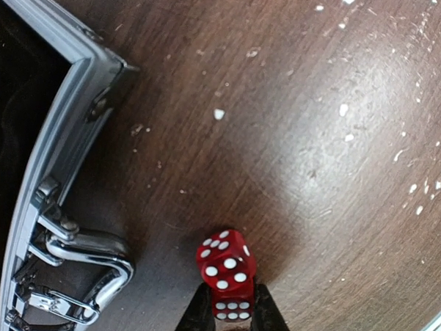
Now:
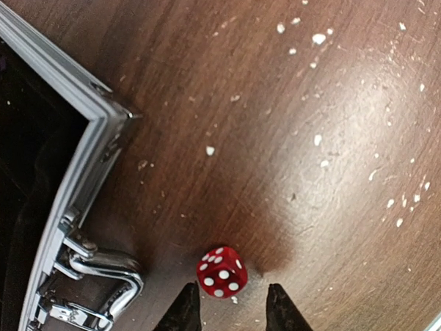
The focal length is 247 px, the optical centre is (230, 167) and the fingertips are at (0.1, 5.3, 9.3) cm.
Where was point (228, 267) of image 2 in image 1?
[235, 255]
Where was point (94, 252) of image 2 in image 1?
[75, 234]
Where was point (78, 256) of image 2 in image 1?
[56, 238]
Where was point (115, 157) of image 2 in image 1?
[104, 119]
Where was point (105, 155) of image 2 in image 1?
[91, 114]
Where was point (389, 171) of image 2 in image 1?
[414, 153]
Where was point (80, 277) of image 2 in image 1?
[59, 263]
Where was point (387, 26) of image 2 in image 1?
out of view
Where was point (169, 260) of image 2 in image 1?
[163, 243]
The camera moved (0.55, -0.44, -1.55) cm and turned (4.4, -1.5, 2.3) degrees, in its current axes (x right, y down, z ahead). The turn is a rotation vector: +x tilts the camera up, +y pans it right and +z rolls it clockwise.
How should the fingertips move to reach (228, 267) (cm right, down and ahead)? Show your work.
Same point in image 1: (235, 255)
Lens distortion: small
With the camera's turn undone = (235, 255) rotated by (-4.4, 1.5, -2.3) degrees = (246, 277)
Disparity in x = 246 - 228 = 18 px
Pixels from centre = 246 - 230 = 16 px
Depth = (focal length × move right - pixels from centre × move ahead) / disparity = (247 × 0.55 - 16 × (-1.55)) / 18 = (135.85 - (-24.8)) / 18 = 160.65 / 18 = 8.9 cm
Right of the camera ≈ 0.0 cm
Down from the camera ≈ 3.8 cm
Offset = (right, down, depth) - fingertips = (0.0, 3.8, 8.9) - (0.1, 5.3, 9.3) = (-0.1, -1.5, -0.4) cm
Would closing now pinch that exact spot? maybe
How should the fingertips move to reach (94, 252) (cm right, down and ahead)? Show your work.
Same point in image 1: (75, 234)
Lens distortion: significant, but it mostly cancels in the depth
With the camera's turn undone = (75, 234) rotated by (-4.4, 1.5, -2.3) degrees = (83, 260)
Disparity in x = 83 - 94 = -11 px
Pixels from centre = 83 - 230 = -147 px
Depth = (focal length × move right - pixels from centre × move ahead) / disparity = (247 × 0.55 - (-147) × (-1.55)) / (-11) = (135.85 - 227.85) / (-11) = -92 / (-11) = 8.4 cm
Right of the camera ≈ -5.4 cm
Down from the camera ≈ 3.4 cm
Offset = (right, down, depth) - fingertips = (-5.4, 3.4, 8.4) - (0.1, 5.3, 9.3) = (-5.5, -1.9, -0.9) cm
Would closing now pinch that exact spot? no
